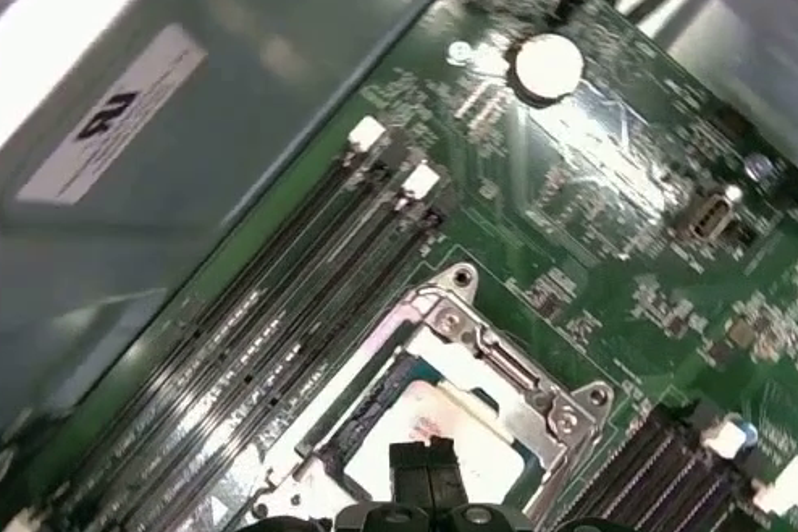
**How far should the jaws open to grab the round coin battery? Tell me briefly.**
It measures about 2.3 cm.

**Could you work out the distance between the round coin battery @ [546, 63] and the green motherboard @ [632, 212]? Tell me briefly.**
Close to 5.3 cm.

